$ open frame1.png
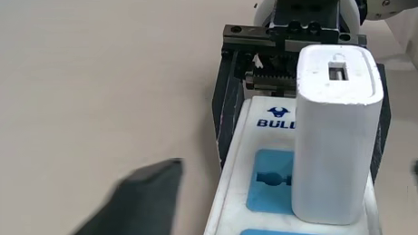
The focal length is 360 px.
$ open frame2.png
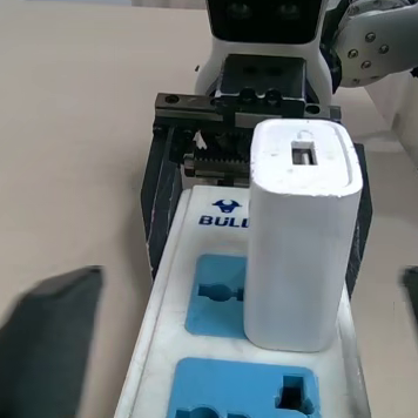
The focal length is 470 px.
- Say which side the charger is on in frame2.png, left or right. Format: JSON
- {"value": "right"}
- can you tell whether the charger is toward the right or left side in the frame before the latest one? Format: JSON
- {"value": "right"}
